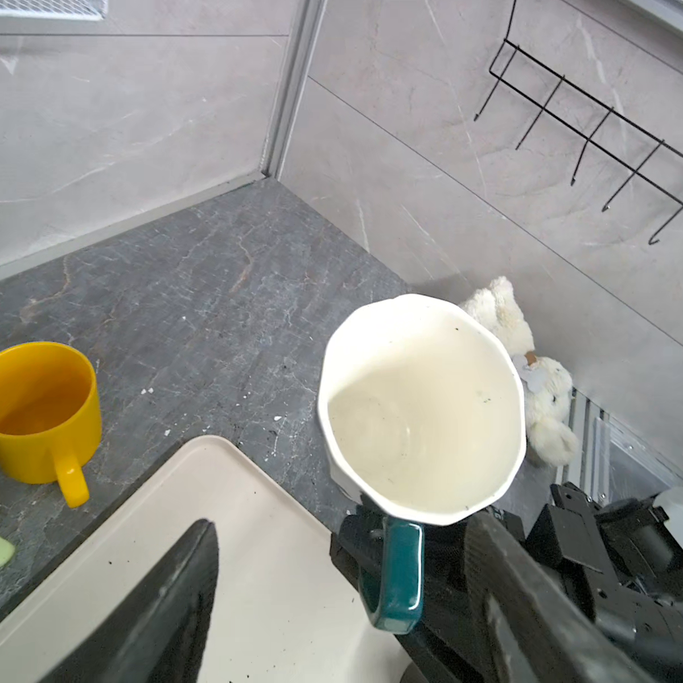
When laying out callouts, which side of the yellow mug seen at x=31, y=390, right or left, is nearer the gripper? right
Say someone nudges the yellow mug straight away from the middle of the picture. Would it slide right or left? left
